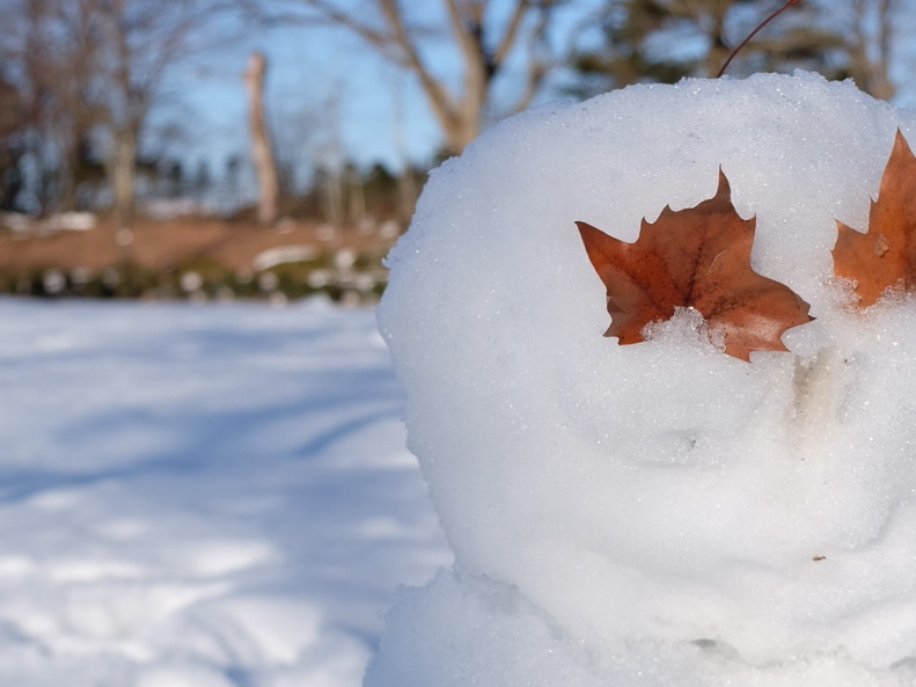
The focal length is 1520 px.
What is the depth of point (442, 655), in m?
0.616
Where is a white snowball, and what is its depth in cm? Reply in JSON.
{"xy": [730, 447], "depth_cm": 55.8}
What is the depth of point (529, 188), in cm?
57.6
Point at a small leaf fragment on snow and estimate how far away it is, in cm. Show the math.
Position in the image: (694, 278)
Edges: (581, 240), (810, 312)
Span in the image = √((810 - 581)² + (312 - 240)²) = 240 px
Physical span ≈ 8.5 cm
Distance = focal length × physical span / span in the image = 1520 × 8.5 / 240 = 53.8 cm
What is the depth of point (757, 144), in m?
0.561
